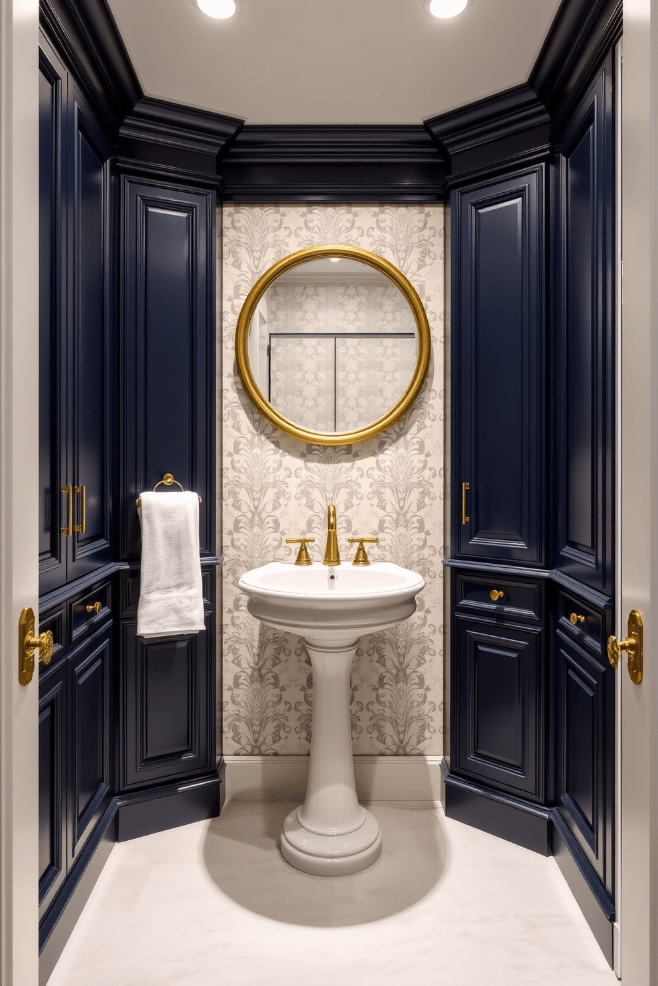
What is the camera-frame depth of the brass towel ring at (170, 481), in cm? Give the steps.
Edges: (135, 503), (202, 497)
Actual size across the view ≈ 22.8 cm
Size in pixels = √((202 - 135)² + (503 - 497)²) = 67 px
Focal length ≈ 630 px
Depth = focal length · actual size / size in pixels = 630 · 22.8 / 67 = 214.4 cm
